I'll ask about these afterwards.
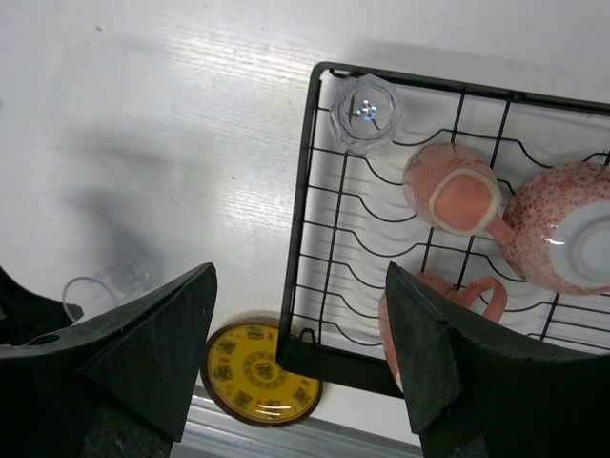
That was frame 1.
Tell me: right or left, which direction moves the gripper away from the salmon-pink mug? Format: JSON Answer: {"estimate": "left"}
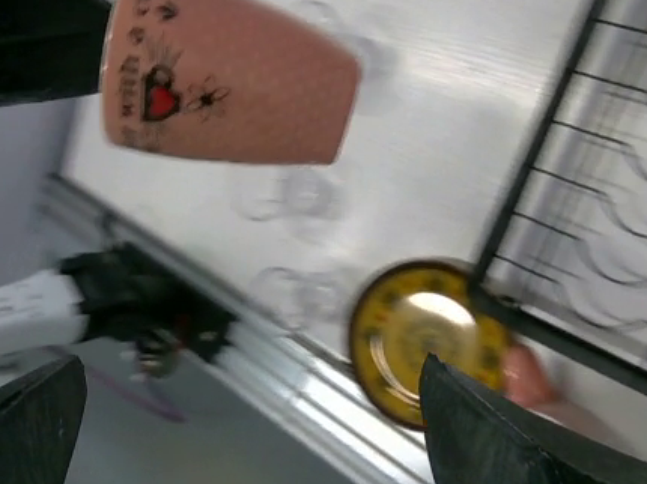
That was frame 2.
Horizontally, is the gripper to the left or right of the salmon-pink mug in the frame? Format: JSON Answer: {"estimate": "right"}
